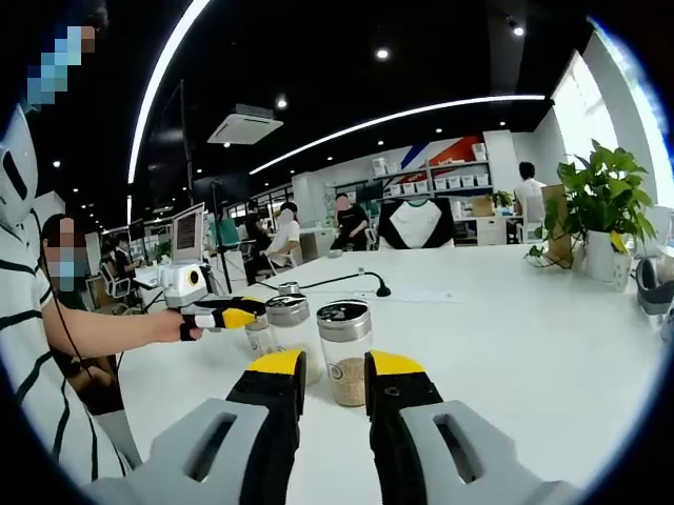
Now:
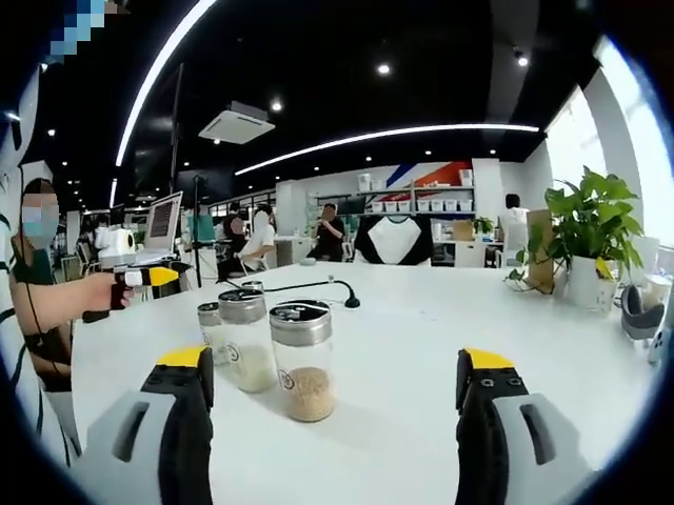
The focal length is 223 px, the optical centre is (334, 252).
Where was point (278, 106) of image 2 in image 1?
[283, 103]
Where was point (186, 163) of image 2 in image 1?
[199, 170]
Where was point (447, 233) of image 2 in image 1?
[466, 209]
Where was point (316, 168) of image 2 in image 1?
[329, 158]
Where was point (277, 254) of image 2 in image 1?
[301, 247]
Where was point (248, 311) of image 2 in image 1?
[294, 315]
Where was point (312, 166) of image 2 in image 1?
[325, 157]
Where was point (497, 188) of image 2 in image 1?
[511, 160]
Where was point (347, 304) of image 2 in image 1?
[378, 293]
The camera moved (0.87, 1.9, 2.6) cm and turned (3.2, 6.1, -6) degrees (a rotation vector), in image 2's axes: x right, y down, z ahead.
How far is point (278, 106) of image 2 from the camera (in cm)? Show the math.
Match in image 1: (283, 103)
Lens distortion: too large to triangulate
Depth ~ 247.1 cm
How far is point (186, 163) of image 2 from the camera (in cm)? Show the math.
Match in image 1: (199, 170)
Lens distortion: too large to triangulate
Depth ~ 391.4 cm
